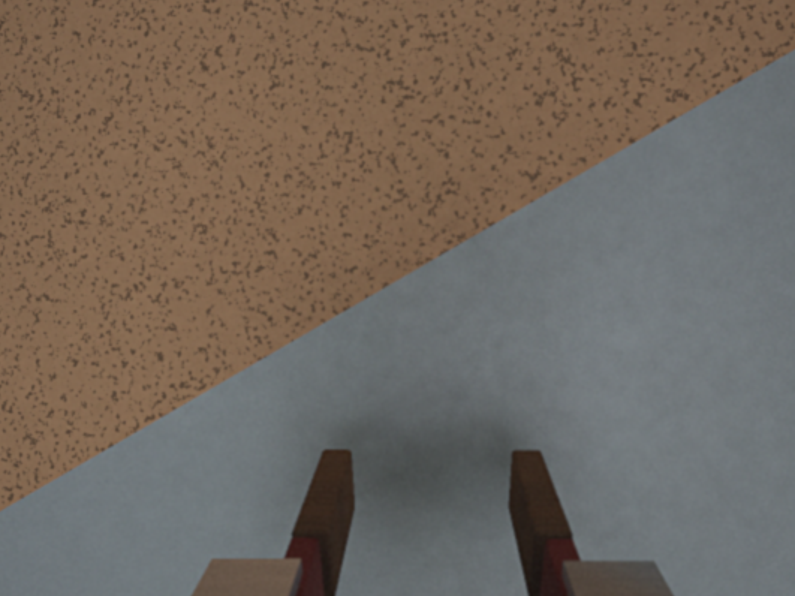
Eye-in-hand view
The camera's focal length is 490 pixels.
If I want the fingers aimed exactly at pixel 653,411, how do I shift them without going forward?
6.1 centimeters to the right, then 1.2 centimeters up.
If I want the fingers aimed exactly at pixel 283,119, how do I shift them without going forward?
4.6 centimeters to the left, then 8.8 centimeters up.
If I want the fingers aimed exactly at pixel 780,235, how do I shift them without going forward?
9.2 centimeters to the right, then 5.7 centimeters up.
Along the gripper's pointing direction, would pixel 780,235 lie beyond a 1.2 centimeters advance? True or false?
True.
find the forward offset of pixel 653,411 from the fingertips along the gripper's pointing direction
Around 1.6 centimeters.
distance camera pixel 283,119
Around 15.2 centimeters.
